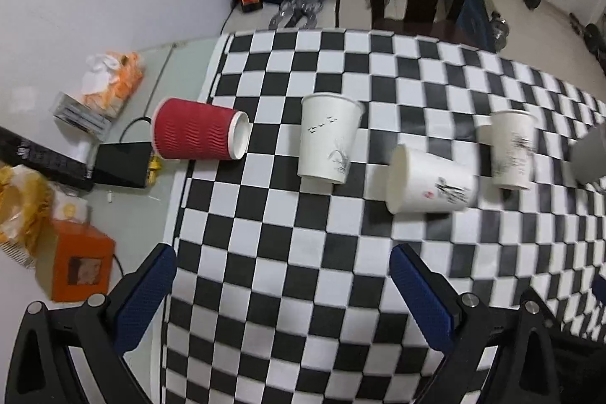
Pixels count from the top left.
The side table at column 146, row 86 or the orange box: which one is nearer the camera? -> the orange box
What's the real length of the white paper cup at column 328, row 137, longest dimension? -> 92 millimeters
Check whether the width of the red ribbed cup at column 196, row 136 is under 48 millimeters. Answer yes or no. -> no
For my lab report, what is the width of the white paper cup at column 328, row 137? -> 59 millimeters
I'd like the distance from the camera to the checkered table at column 280, row 263. -> 289 millimeters
